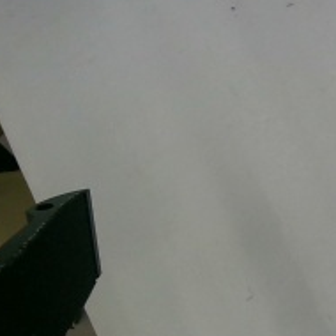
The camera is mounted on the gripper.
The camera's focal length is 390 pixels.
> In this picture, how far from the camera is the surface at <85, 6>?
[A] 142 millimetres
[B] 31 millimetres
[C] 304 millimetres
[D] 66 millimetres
C
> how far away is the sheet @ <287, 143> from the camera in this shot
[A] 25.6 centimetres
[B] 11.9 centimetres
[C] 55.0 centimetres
A
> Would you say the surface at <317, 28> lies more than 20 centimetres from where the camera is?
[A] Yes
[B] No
A
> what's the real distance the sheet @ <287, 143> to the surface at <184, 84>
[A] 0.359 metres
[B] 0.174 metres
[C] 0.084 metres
C
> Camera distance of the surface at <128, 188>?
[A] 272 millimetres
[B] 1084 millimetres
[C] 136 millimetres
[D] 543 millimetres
A
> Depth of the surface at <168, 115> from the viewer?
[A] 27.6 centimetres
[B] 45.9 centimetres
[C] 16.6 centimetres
A
